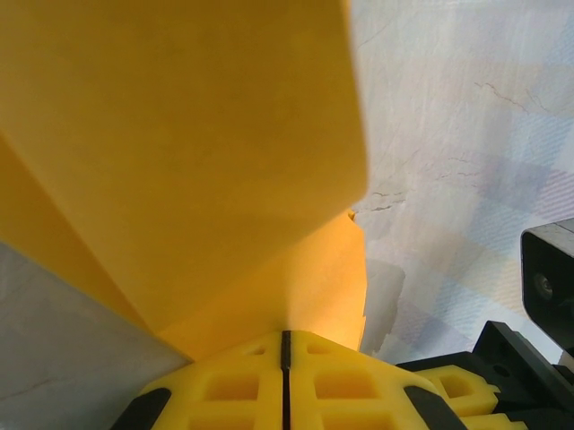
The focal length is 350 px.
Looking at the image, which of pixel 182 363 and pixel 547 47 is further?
pixel 547 47

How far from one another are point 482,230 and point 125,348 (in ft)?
0.608

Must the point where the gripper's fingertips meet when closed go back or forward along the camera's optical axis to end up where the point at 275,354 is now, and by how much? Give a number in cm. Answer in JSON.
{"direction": "back", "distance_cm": 1.8}

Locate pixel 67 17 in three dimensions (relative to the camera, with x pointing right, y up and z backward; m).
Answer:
(-0.024, 0.022, -0.039)

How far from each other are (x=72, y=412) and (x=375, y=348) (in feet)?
0.379

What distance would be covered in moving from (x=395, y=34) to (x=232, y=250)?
0.059 m

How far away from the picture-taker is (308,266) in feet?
0.286

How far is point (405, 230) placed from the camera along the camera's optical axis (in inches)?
4.75

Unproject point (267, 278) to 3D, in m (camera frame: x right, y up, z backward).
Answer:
(-0.003, -0.014, -0.078)

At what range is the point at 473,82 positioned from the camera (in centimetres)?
11.3

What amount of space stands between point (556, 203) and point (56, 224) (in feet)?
1.304

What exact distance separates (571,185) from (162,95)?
1.388 ft

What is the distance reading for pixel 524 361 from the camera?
0.144m

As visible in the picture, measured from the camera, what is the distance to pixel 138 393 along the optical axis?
0.221 feet

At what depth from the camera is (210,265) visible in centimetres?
6.6

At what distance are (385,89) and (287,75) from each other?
0.104ft

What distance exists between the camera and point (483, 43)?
4.25 inches

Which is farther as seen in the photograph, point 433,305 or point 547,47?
point 433,305

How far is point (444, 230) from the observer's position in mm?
146

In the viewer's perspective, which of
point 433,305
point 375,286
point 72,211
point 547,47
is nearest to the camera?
point 72,211

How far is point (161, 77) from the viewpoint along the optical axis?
0.048 m

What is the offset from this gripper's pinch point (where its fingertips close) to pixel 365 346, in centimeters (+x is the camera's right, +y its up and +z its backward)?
(3.2, -1.6, -4.4)

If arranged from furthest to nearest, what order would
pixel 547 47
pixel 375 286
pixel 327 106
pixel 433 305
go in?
pixel 433 305 > pixel 547 47 > pixel 375 286 > pixel 327 106

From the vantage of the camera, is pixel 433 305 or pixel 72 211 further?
pixel 433 305

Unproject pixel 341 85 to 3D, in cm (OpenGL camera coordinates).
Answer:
(1.2, 2.7, -7.3)

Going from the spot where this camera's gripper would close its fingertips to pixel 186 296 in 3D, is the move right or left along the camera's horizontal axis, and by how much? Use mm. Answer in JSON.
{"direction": "left", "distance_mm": 19}

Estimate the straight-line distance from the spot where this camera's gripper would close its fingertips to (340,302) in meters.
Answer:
0.023
